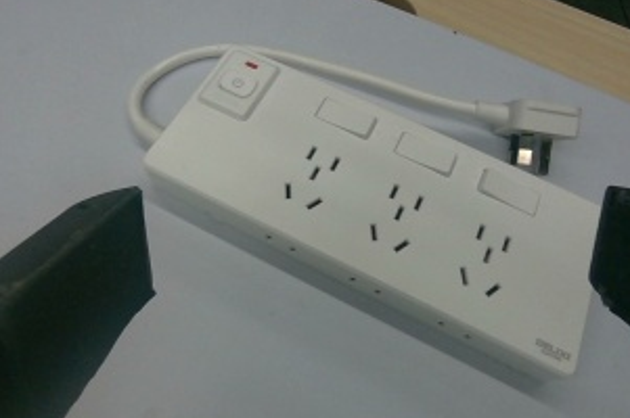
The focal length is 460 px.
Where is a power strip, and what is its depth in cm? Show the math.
Pixel: (436, 228)
Endpoints: (184, 107), (589, 302)
Size in pixels = √((589 - 184)² + (302 - 107)²) = 449 px
Actual size ≈ 21.0 cm
Depth = focal length · actual size / size in pixels = 460 · 21.0 / 449 = 21.5 cm
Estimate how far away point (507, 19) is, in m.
0.341
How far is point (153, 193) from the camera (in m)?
0.233
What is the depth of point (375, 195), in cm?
21.5
